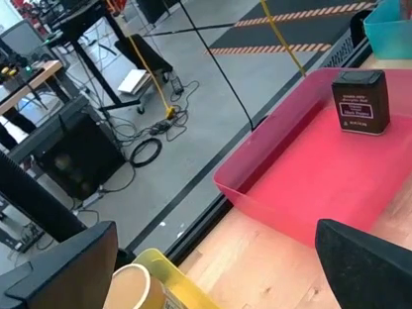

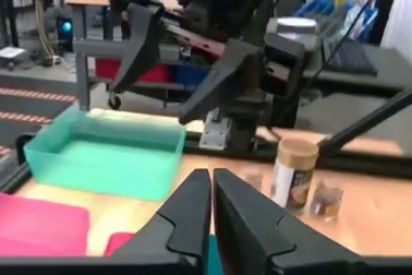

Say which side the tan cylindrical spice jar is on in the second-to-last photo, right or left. left
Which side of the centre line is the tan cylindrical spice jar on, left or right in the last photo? right
